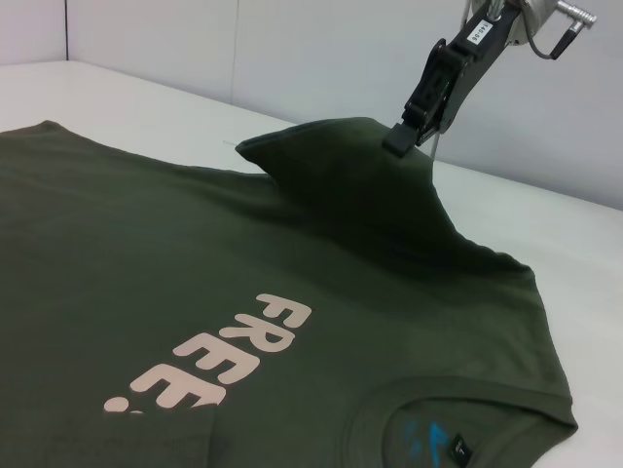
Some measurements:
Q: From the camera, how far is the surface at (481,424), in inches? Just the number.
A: 14.2
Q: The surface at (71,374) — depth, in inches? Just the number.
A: 14.1
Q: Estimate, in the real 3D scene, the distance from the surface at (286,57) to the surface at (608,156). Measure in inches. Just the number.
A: 19.2
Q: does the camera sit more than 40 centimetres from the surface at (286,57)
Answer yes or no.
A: yes
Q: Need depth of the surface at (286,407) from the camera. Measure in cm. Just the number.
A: 35.5
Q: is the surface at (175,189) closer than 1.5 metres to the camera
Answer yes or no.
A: yes
